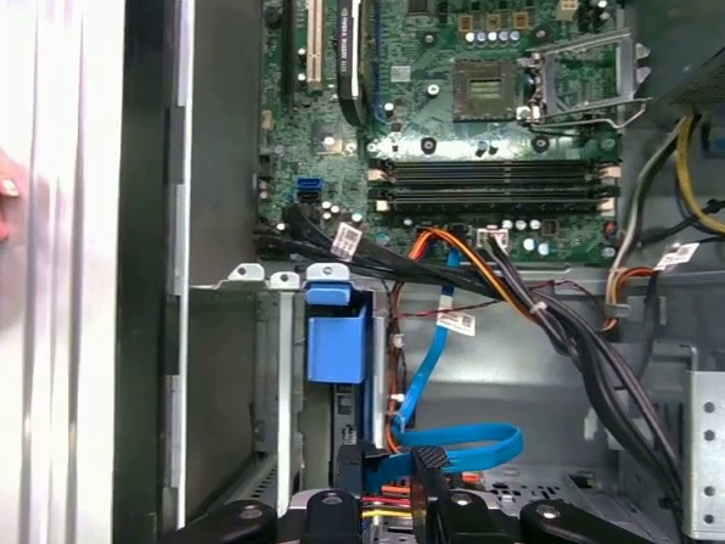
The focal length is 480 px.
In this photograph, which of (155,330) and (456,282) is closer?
(155,330)

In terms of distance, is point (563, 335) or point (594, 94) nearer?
point (563, 335)

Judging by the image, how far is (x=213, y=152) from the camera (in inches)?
10.39

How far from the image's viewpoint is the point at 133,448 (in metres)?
0.18

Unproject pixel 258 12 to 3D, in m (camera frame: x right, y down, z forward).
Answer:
(-0.075, -0.188, 0.350)

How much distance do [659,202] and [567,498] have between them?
205 millimetres

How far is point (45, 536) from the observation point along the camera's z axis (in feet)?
1.23

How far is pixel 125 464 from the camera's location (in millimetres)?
185

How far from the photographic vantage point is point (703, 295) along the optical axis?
0.737 feet

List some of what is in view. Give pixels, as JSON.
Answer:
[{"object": "looped blue cable", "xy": [457, 441]}]

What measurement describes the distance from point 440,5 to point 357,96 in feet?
0.38

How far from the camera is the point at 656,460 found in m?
0.21

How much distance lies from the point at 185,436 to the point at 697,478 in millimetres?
195

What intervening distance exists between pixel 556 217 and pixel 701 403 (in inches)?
6.74

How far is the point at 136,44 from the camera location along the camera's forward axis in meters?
0.19

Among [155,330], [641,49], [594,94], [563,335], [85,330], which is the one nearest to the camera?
[155,330]

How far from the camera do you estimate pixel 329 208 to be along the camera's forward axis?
33.9 centimetres

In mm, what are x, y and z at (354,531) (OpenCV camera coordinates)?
(-2, 53, 96)
